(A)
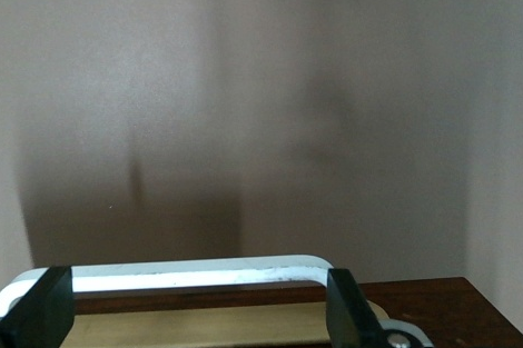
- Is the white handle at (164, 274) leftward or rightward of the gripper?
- left
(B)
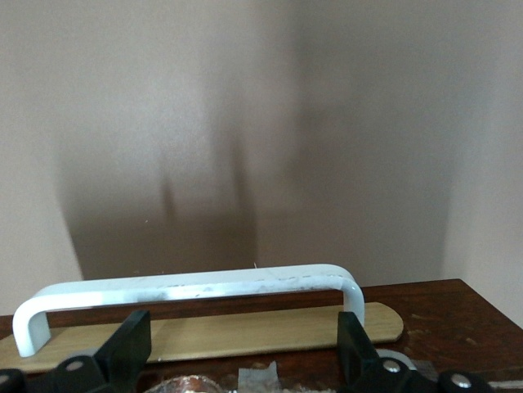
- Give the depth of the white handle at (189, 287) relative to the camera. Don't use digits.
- fifteen centimetres
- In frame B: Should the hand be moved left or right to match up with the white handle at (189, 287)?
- left
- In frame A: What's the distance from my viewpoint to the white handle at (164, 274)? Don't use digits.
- twenty centimetres
